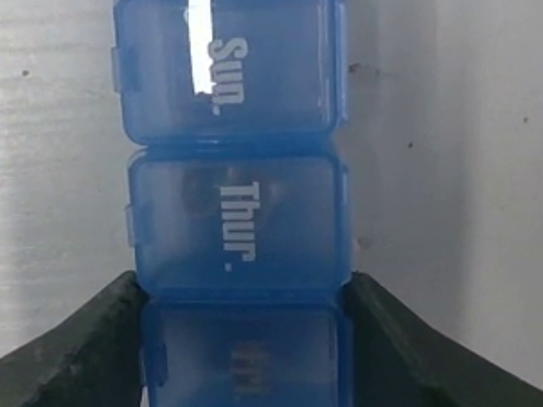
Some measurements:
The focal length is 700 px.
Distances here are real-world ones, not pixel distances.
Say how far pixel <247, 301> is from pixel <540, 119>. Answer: Somewhere around 7.3 cm.
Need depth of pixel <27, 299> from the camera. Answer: Somewhere near 15.0 cm.
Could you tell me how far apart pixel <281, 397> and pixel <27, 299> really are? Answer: About 5.9 cm apart.
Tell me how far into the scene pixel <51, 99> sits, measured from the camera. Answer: It's 14.1 cm away.
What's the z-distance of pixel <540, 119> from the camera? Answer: Its depth is about 14.8 cm.
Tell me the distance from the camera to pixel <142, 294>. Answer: The camera is 13.3 cm from pixel <142, 294>.
